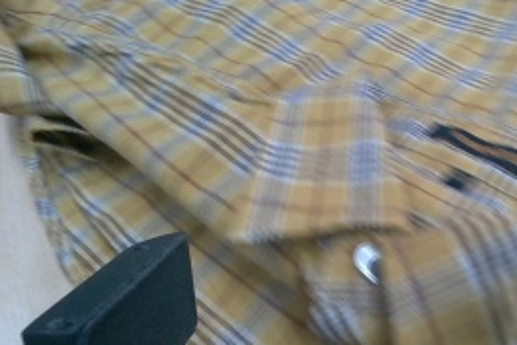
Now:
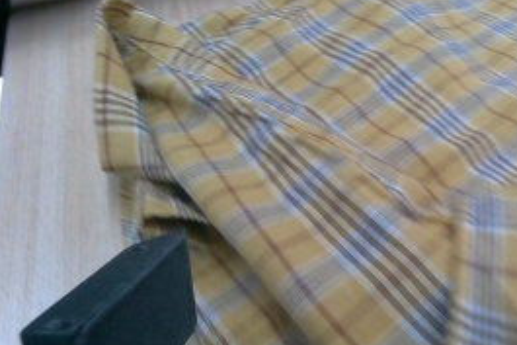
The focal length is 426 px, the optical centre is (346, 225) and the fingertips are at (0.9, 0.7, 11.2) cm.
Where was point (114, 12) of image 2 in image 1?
out of view
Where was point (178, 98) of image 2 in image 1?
[57, 51]
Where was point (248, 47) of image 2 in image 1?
[121, 15]
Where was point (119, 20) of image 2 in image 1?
out of view
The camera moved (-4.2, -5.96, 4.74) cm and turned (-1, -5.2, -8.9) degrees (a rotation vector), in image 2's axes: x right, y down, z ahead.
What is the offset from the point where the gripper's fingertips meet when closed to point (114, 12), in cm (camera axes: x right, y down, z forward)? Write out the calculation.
In image 1: out of view, so can't triangulate
Depth ≈ 18.4 cm
Right of the camera ≈ -10.2 cm
Down from the camera ≈ -9.3 cm
Offset = (right, down, depth) - fingertips = (-10.2, -9.3, 18.4) - (0.9, 0.7, 11.2) = (-11.1, -10.0, 7.2) cm
Between the fingers? no
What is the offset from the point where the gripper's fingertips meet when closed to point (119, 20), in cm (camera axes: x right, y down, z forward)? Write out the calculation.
In image 1: out of view, so can't triangulate
Depth ≈ 18.5 cm
Right of the camera ≈ -10.0 cm
Down from the camera ≈ -9.0 cm
Offset = (right, down, depth) - fingertips = (-10.0, -9.0, 18.5) - (0.9, 0.7, 11.2) = (-10.9, -9.7, 7.3) cm
Between the fingers? no
